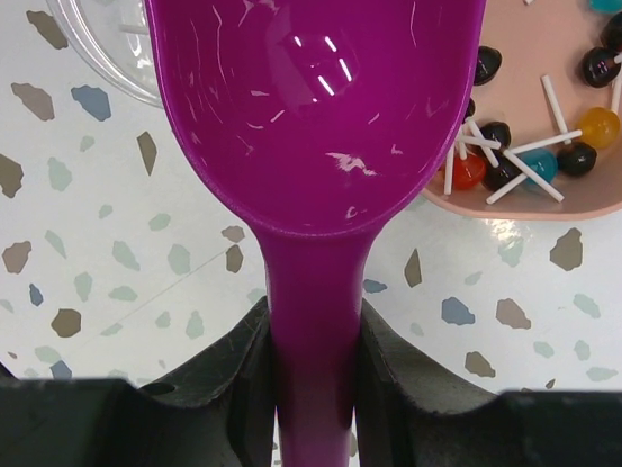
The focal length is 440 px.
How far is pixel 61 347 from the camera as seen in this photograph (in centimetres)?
23.2

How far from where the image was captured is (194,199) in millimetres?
204

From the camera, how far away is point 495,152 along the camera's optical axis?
17.2 centimetres

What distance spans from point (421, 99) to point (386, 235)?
118 millimetres

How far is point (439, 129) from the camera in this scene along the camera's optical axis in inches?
3.42

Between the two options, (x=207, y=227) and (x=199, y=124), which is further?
(x=207, y=227)

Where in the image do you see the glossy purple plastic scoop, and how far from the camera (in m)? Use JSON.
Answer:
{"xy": [311, 114], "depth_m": 0.090}

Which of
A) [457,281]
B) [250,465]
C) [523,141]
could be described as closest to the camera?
[250,465]

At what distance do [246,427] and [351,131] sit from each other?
59mm

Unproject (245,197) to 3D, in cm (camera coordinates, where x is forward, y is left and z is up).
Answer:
(8.9, 1.3, 0.7)

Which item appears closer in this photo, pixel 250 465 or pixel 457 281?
pixel 250 465

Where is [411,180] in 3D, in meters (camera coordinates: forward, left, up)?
(0.089, -0.020, 0.011)

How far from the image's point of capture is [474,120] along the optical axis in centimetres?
18.0

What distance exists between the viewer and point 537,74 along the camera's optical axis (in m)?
0.173

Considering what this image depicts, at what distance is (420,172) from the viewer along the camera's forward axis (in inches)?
3.49

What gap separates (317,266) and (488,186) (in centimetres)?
11.1

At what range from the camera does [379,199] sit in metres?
0.089
